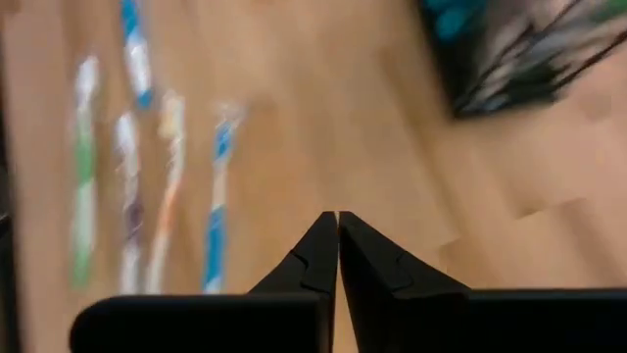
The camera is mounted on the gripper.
the spot at pixel column 443, row 98 camera distance: 9 in.
camera depth of the spot at pixel column 318, row 90: 10 in.
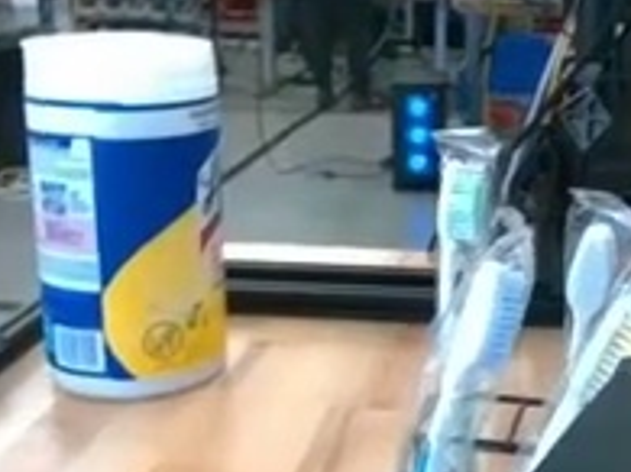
the spot at pixel column 525, row 392 camera distance: 28 in.
camera depth of the spot at pixel column 166, row 441: 26 in.
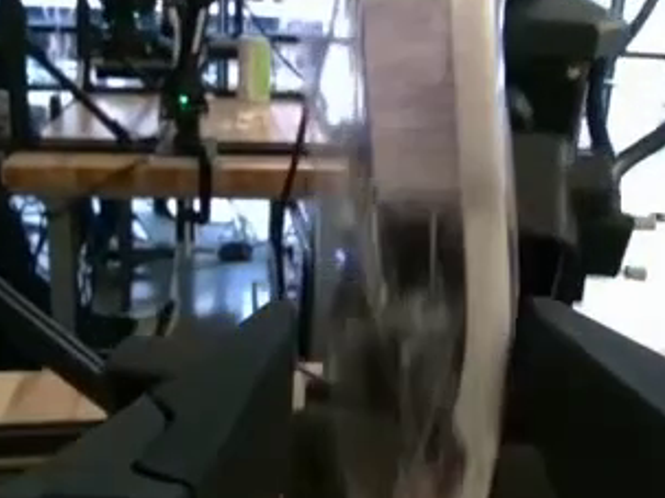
the spot at pixel column 167, row 137 camera distance: 63 in.
camera depth of the spot at pixel column 44, row 161: 57 in.
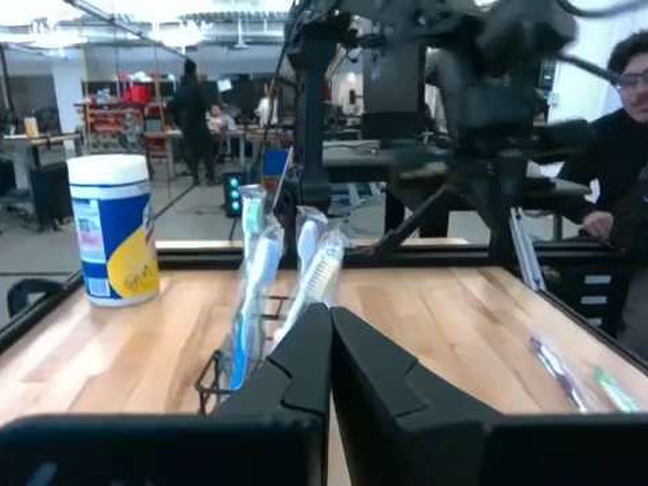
the spot at pixel column 234, row 263 camera distance: 33 in.
camera depth of the spot at pixel column 315, row 347: 3 in.
